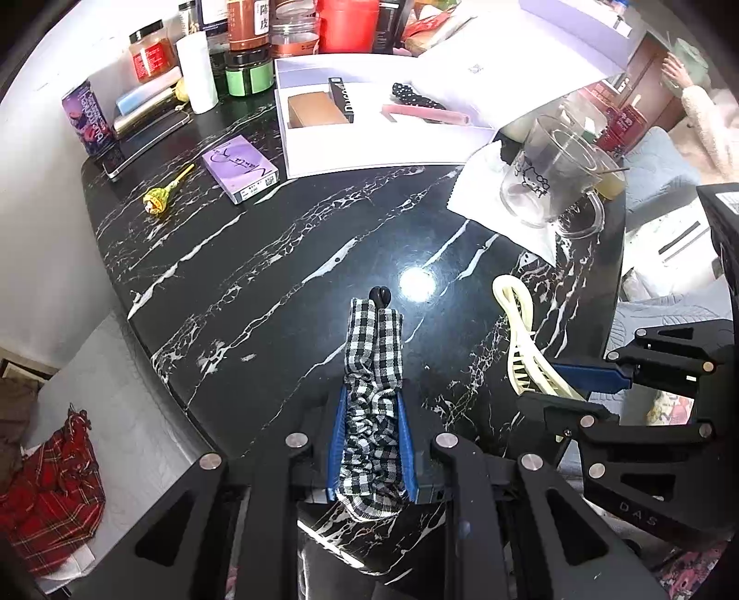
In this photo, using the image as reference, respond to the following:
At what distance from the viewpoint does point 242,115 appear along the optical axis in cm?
28.3

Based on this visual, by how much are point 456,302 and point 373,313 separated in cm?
12.7

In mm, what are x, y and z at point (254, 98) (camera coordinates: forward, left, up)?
(302, 166, 314)

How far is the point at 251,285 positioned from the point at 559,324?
27.9 centimetres

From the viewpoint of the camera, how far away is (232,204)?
229 mm

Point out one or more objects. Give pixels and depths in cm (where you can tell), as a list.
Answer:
- purple card box [240, 169]: 22.6 cm
- lollipop [160, 196]: 20.0 cm
- white roll [197, 74]
- purple can [88, 118]
- black marble desk [287, 259]: 21.6 cm
- phone [148, 143]

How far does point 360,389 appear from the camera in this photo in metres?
0.106

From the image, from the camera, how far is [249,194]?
0.752ft

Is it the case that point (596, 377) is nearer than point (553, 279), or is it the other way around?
point (596, 377)

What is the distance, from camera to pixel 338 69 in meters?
0.303

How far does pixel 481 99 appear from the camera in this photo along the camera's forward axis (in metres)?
0.246

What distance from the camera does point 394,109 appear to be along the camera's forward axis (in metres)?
0.282

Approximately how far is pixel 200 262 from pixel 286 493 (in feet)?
0.689

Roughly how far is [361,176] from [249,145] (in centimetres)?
12.6

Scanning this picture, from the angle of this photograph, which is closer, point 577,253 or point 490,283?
point 490,283

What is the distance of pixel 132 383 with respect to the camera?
39.5cm

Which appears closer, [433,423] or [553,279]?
[433,423]

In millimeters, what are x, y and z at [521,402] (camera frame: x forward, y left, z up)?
(133, -84, -50)
